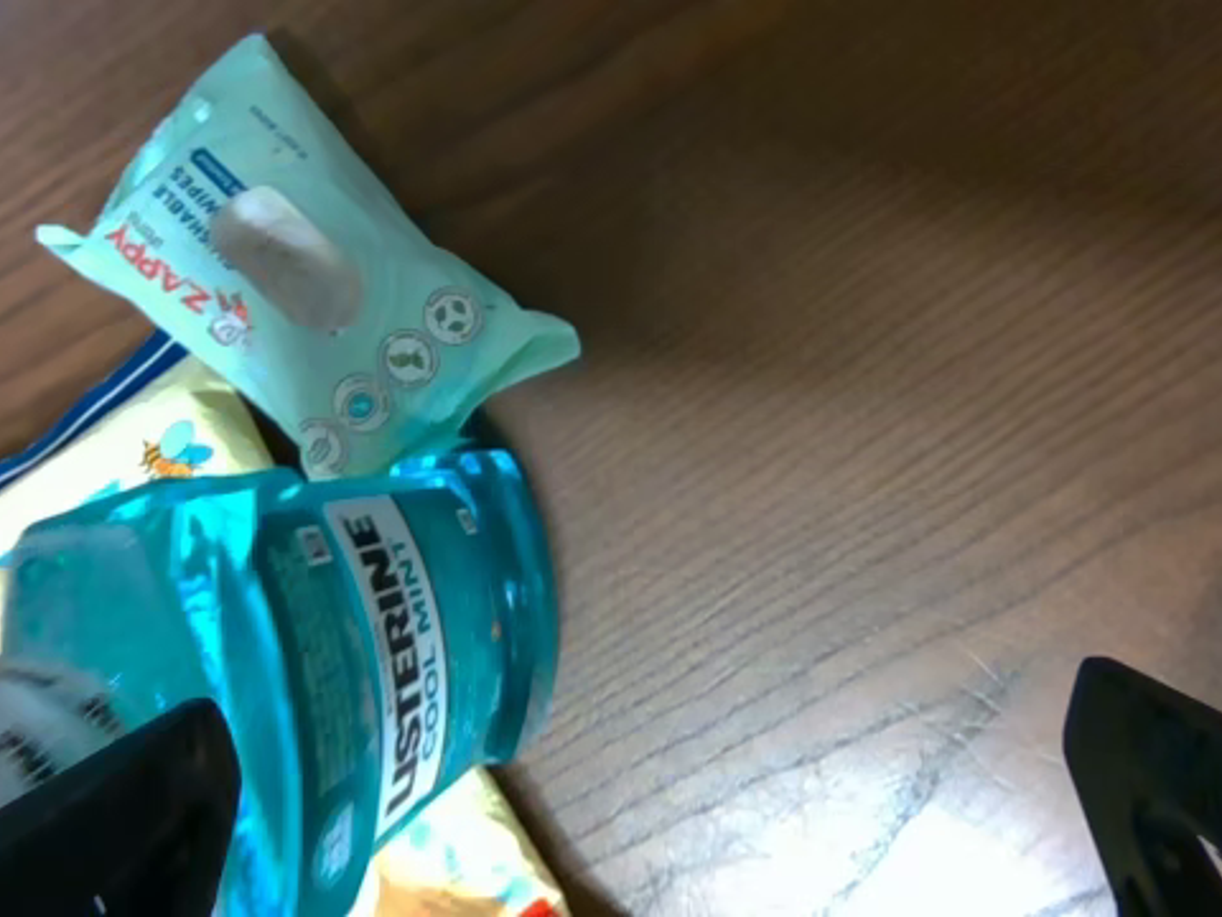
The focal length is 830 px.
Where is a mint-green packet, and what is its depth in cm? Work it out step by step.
Location: (370, 378)
Endpoints: (150, 139), (456, 427)
Size in pixels = sqrt((456 - 150)**2 + (427 - 139)**2) = 420 px
True size ~ 10.6 cm
Distance from the camera = focal length * true size / size in pixels = 830 * 10.6 / 420 = 20.9 cm
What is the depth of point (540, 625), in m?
0.224
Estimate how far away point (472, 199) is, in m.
0.235
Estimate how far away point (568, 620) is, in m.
0.229
